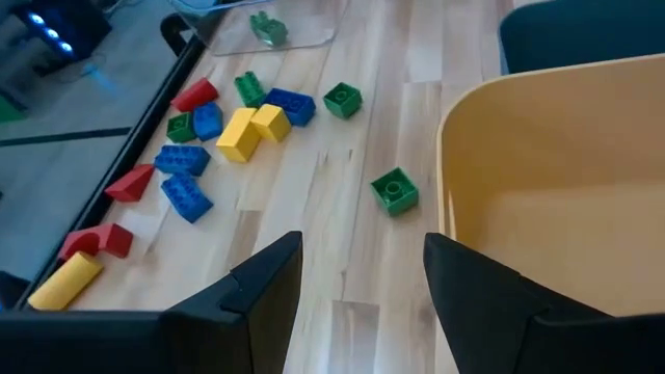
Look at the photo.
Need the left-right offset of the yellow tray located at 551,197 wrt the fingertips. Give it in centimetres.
16.2 cm to the right, approximately.
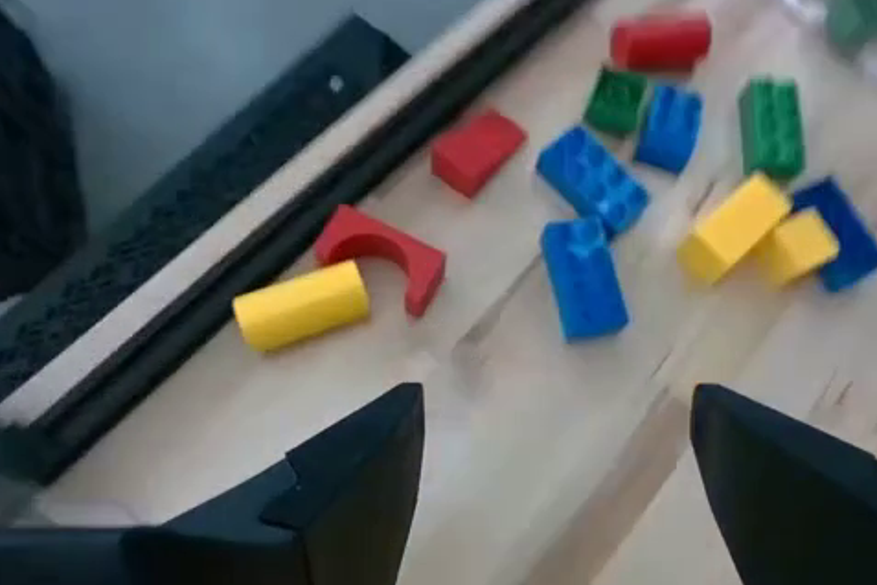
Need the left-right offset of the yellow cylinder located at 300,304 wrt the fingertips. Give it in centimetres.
11.0 cm to the left, approximately.
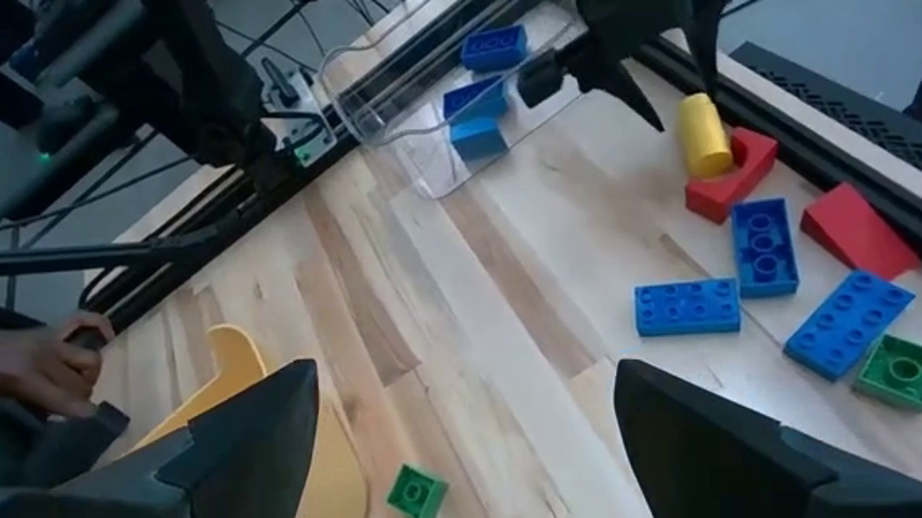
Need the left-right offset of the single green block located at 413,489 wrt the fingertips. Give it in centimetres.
1.4 cm to the left, approximately.
